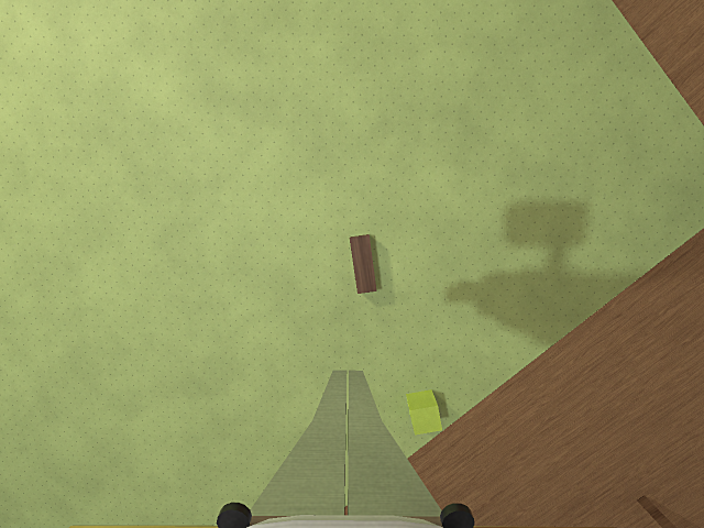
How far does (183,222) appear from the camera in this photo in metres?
0.329

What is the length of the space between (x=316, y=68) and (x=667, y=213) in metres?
0.371

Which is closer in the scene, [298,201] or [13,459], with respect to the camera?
[298,201]

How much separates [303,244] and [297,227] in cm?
1.9

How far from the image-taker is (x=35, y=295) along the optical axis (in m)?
0.348

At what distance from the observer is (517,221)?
31.9cm

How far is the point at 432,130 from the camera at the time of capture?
0.306 m

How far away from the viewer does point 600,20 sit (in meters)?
0.286

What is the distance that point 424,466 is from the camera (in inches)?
43.90

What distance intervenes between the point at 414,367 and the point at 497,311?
108 mm

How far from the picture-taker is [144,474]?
15.19 inches

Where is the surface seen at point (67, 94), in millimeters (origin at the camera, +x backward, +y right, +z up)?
(-309, -277, 166)

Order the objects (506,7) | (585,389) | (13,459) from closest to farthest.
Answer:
(506,7), (13,459), (585,389)

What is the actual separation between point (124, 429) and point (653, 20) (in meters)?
1.451

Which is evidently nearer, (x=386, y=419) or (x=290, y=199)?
(x=290, y=199)

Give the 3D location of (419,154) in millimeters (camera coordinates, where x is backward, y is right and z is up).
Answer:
(-310, 66, 107)

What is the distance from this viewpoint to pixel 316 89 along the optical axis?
0.302m
